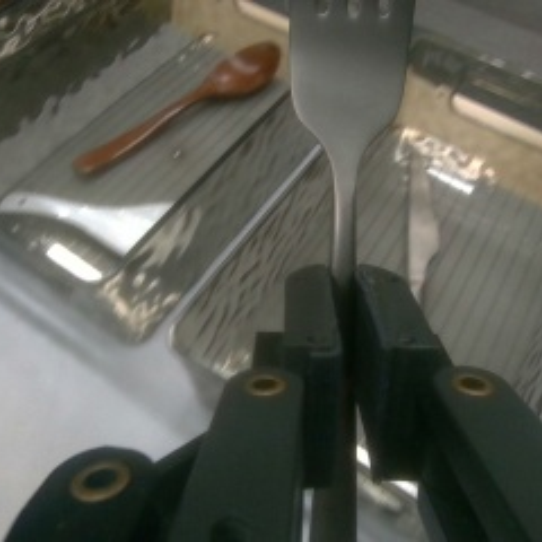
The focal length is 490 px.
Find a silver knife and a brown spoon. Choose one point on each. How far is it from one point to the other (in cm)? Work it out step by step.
Silver knife: pixel (423, 220), depth ≈ 33.3 cm
Brown spoon: pixel (242, 73), depth ≈ 37.4 cm
Difference in the image plane ≈ 17.2 cm
Depth difference = 37.4 − 33.3 = 4.1 cm
Total distance = √(difference in the image plane² + depth difference²) = √(17.2² + 4.1²) = 17.7 cm
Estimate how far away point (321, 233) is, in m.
0.325
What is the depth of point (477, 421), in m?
0.061
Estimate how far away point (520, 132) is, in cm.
33.4
